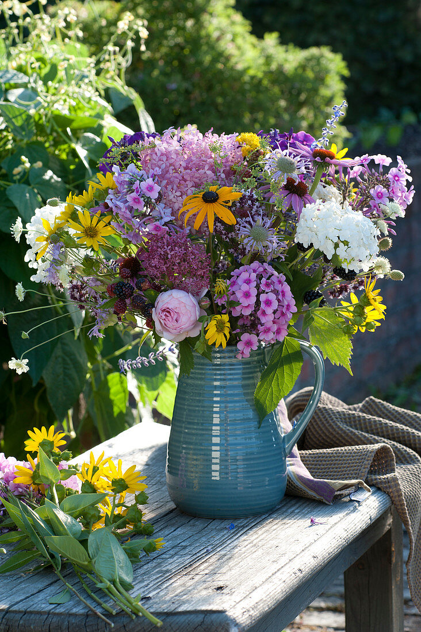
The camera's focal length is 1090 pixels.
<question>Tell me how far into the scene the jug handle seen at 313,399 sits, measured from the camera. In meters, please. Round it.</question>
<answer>1.30 m</answer>
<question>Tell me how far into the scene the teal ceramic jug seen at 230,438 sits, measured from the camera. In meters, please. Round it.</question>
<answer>1.24 m</answer>
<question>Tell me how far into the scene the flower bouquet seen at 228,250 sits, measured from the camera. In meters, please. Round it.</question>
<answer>1.21 m</answer>
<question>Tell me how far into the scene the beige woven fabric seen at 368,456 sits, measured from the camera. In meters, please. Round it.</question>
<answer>1.38 m</answer>
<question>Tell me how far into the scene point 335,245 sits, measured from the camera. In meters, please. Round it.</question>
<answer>1.17 m</answer>
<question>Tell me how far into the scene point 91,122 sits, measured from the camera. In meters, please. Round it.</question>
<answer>1.71 m</answer>
